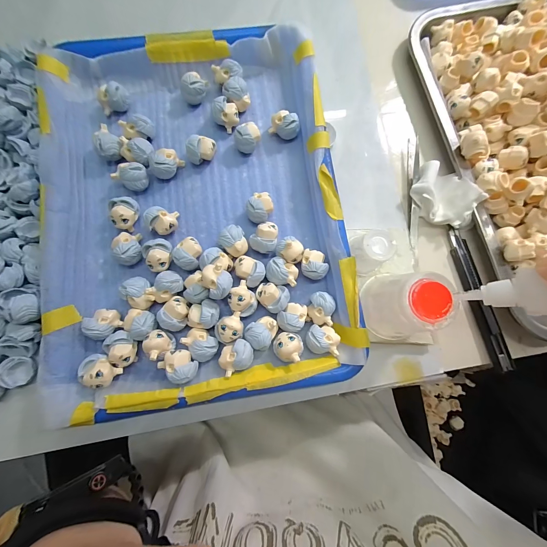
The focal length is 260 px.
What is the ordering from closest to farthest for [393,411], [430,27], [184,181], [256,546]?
[256,546]
[184,181]
[430,27]
[393,411]

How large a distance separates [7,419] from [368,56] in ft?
1.605

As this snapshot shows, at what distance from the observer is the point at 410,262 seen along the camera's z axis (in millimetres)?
244

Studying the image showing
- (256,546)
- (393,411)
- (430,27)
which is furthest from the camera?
(393,411)

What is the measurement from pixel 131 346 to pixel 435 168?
31.6 centimetres

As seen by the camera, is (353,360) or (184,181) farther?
(184,181)

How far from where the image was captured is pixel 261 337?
8.40 inches

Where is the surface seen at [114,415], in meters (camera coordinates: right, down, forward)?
(-0.120, 0.108, 0.200)

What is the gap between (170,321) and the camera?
0.213 metres

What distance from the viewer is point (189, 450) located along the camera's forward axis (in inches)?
11.34

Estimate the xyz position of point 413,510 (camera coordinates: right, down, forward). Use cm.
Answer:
(10.0, 17.0, 19.0)

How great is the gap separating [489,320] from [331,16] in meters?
0.363

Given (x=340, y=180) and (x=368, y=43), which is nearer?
(x=340, y=180)

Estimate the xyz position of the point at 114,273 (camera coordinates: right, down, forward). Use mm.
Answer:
(-143, 0, 239)

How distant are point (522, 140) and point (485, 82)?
0.067m

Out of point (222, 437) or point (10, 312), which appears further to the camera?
point (222, 437)

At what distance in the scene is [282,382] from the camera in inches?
8.13

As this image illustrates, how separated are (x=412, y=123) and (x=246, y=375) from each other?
300mm

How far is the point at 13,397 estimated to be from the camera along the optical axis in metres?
0.219

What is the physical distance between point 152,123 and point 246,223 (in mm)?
133

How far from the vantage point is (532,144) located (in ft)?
0.771

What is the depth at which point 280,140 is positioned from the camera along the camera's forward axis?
0.873 ft

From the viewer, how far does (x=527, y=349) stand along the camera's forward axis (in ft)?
0.815
